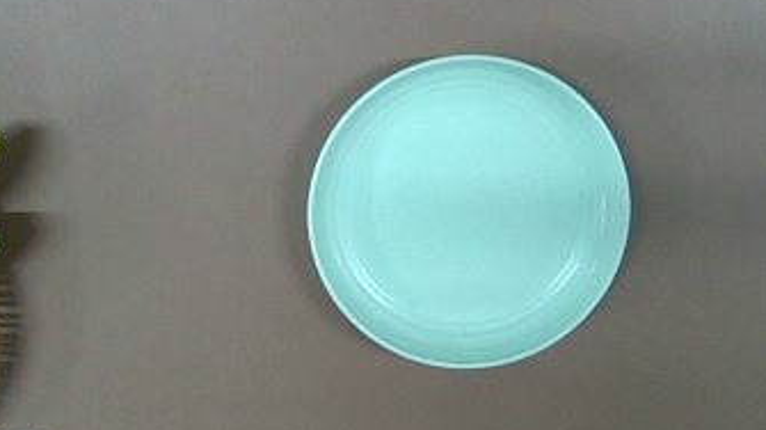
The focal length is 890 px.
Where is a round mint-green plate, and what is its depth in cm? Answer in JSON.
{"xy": [472, 195], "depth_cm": 56.3}
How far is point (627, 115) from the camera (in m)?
0.563
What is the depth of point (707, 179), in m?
0.570
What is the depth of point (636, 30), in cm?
55.4
